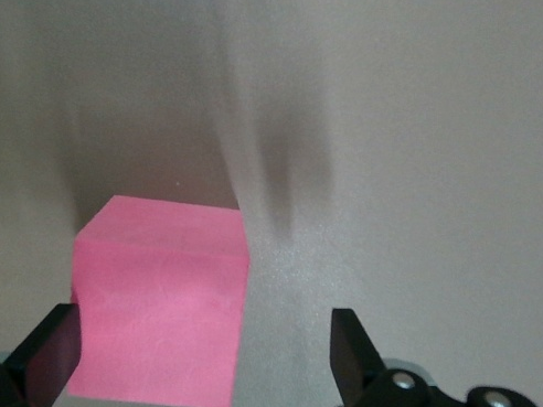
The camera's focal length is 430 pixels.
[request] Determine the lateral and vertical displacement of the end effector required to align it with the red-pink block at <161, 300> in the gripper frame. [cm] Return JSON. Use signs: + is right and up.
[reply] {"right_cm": -1.4, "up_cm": 1.9}
